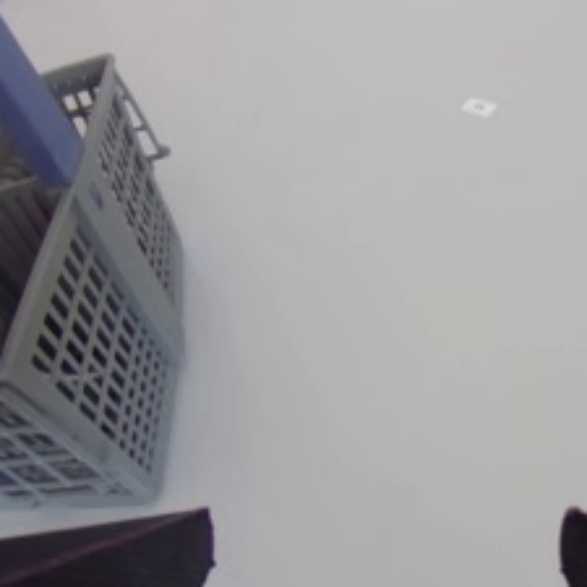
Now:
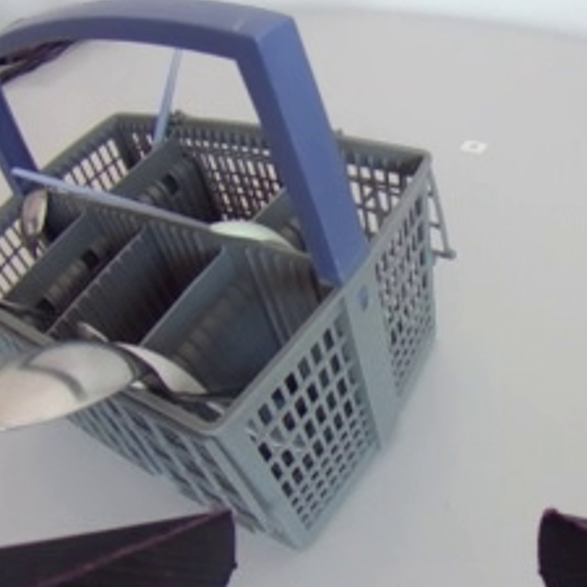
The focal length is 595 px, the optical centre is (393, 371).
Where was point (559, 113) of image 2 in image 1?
[586, 69]
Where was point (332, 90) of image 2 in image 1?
[307, 19]
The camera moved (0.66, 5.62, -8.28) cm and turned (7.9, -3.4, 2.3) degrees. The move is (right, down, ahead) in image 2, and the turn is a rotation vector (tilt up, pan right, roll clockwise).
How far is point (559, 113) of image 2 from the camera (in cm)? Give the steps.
In image 1: (586, 69)
Lens distortion: too large to triangulate
Depth by eye ≈ 46.1 cm
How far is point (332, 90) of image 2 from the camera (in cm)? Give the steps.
In image 1: (307, 19)
Lens distortion: too large to triangulate
Depth by eye ≈ 52.7 cm
